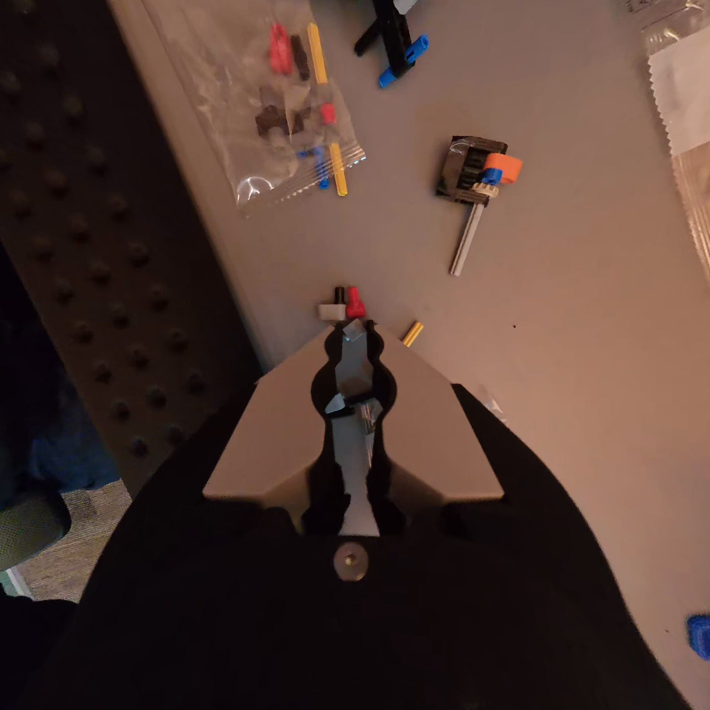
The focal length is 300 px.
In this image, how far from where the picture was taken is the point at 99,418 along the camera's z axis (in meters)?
0.157

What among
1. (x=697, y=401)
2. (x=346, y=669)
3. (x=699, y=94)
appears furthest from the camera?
(x=697, y=401)

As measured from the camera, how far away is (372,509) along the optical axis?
6.67 inches

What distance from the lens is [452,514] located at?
0.201ft

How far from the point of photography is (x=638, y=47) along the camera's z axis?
12.3 cm

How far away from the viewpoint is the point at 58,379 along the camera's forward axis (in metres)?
0.272

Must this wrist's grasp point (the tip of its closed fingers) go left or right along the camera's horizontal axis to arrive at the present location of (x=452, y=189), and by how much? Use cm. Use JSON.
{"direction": "right", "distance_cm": 4.3}

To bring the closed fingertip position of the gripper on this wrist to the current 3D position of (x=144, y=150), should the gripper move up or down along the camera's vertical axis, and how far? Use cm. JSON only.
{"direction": "up", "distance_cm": 8.0}

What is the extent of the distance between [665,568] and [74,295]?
1.096ft

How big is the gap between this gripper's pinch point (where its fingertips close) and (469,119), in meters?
0.106

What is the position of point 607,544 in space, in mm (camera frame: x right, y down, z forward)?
(135, 101, 159)

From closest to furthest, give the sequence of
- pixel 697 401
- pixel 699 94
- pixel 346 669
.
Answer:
1. pixel 346 669
2. pixel 699 94
3. pixel 697 401

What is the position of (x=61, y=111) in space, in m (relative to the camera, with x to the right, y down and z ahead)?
(-0.131, -0.109, 0.133)

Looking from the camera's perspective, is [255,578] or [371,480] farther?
[371,480]

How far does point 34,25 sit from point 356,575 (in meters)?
0.240

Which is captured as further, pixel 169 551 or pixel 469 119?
pixel 469 119

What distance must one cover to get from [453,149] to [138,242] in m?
0.149

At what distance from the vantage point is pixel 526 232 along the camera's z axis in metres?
0.139

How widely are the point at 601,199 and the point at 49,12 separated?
0.254m

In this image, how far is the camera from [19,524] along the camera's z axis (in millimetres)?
314

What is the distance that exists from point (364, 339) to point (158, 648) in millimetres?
129

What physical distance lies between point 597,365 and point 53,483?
514 millimetres

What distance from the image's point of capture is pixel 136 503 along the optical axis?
61 millimetres

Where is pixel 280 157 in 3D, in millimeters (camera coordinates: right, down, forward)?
(-35, -93, 140)

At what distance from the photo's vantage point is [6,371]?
222mm

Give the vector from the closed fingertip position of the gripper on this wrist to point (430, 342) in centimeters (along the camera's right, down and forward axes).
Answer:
(3.8, 0.9, 0.0)
